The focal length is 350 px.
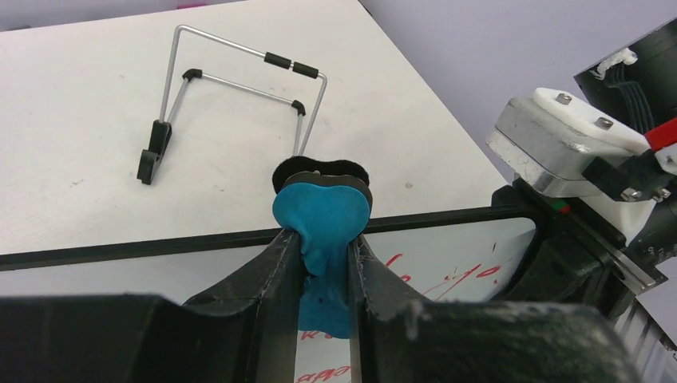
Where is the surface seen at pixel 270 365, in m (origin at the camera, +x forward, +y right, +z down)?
(0.083, -0.016, 0.041)

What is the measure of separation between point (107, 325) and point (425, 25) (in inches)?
27.14

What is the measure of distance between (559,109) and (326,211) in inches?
3.77

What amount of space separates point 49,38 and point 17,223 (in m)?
0.228

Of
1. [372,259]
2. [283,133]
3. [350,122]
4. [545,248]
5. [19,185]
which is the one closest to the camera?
[372,259]

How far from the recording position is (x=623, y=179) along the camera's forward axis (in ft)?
0.388

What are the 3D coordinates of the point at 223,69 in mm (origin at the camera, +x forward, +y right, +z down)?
(463, -153, -170)

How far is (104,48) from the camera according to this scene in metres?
0.415

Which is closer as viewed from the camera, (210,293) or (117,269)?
(210,293)

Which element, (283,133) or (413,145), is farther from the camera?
(413,145)

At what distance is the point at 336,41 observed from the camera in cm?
56.9

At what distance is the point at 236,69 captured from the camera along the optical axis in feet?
1.547

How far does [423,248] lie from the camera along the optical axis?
17.2 cm

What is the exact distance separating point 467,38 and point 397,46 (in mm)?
147

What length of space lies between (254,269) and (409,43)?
66.2 centimetres

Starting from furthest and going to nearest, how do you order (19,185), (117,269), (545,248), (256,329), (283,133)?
1. (283,133)
2. (19,185)
3. (545,248)
4. (117,269)
5. (256,329)

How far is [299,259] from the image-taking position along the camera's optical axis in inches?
5.07

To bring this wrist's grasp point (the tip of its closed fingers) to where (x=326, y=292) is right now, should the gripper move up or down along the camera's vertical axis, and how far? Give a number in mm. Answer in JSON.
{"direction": "down", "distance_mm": 20}

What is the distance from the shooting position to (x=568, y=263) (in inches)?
6.13

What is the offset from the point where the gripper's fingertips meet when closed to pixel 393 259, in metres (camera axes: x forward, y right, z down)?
(0.024, 0.033, 0.015)

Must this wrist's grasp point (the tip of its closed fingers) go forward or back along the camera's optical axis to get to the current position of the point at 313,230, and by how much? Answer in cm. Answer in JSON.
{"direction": "back", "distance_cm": 2.4}

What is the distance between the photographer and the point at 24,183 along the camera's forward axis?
12.69 inches

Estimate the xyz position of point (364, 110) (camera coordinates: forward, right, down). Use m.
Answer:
(0.525, 0.042, -0.130)

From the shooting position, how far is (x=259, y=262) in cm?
10.3

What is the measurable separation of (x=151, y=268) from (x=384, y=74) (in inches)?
20.28

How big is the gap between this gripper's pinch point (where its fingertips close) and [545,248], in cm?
10.8

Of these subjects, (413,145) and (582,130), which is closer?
(582,130)
